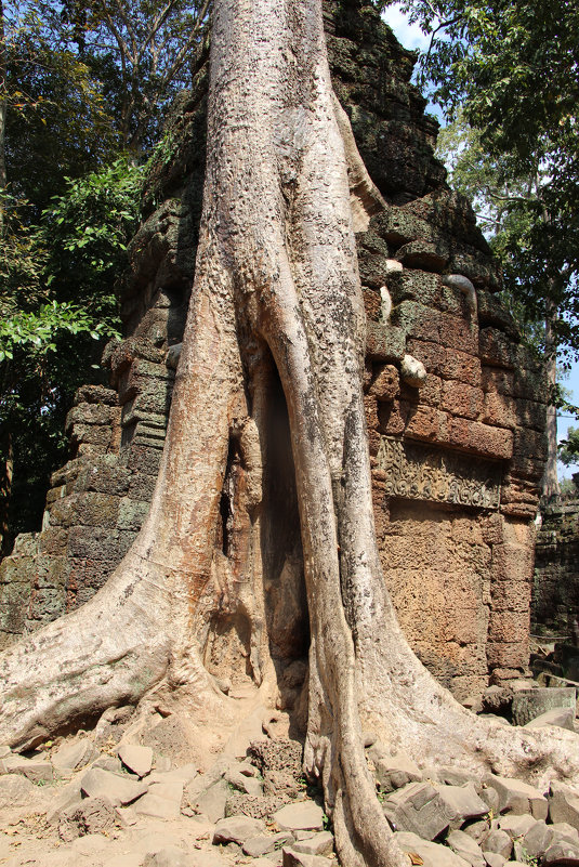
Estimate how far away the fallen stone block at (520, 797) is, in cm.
252.5
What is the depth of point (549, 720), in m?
3.24
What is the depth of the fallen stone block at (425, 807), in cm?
233.0
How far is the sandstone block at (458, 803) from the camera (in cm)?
243.9
